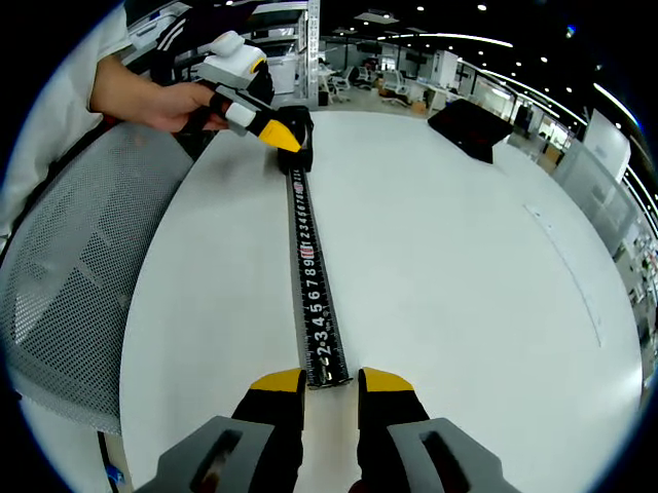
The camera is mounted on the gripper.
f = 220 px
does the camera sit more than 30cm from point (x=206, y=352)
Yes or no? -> no
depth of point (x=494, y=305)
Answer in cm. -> Point (x=494, y=305) sits about 16cm away.
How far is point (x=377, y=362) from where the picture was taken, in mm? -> Somewhere near 133mm.
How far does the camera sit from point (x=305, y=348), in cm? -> About 12cm from the camera.
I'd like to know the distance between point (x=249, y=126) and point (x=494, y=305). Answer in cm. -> approx 32cm
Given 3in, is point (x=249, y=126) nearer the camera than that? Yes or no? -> no
